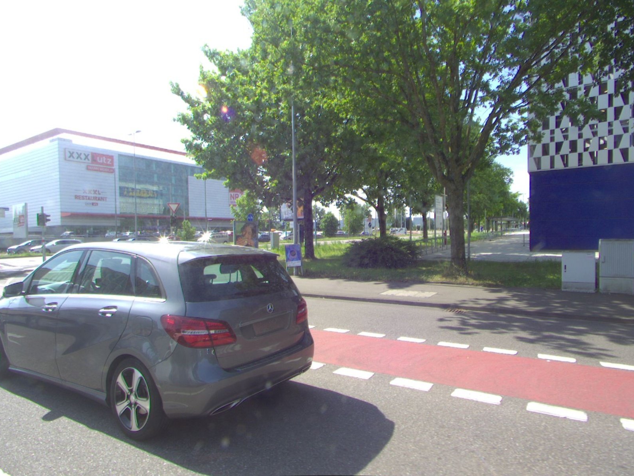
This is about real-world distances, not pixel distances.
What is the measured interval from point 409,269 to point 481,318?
27.6 ft

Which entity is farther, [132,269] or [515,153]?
[515,153]

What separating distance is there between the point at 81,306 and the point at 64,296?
0.35 metres

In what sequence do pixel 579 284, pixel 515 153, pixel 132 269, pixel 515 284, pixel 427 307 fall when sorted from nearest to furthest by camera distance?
pixel 132 269
pixel 427 307
pixel 579 284
pixel 515 284
pixel 515 153

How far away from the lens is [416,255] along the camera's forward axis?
64.4 feet

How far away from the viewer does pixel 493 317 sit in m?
8.26

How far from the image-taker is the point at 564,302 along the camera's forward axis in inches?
370

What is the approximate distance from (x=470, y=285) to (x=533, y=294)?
193 cm

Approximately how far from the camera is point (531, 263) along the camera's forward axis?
54.9 feet

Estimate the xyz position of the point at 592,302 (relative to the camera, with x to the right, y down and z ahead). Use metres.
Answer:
(6.78, 1.51, 9.38)

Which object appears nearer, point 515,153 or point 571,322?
point 571,322

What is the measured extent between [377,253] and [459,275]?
5.27 metres

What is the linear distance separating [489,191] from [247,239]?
41.7 meters

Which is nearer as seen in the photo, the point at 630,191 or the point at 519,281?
the point at 519,281

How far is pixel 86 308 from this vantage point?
3.65 metres

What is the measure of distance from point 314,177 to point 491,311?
13.2 metres

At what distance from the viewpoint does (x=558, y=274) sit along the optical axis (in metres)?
13.2

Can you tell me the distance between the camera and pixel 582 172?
22.6 m

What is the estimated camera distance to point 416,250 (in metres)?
19.6

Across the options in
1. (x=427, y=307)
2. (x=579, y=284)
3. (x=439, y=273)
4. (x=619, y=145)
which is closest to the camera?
(x=427, y=307)

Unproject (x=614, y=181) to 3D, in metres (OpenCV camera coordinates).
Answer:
(16.93, -3.06, 21.79)

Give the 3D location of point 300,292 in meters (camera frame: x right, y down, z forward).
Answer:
(-0.16, 0.52, 3.86)

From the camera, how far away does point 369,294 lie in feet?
37.5
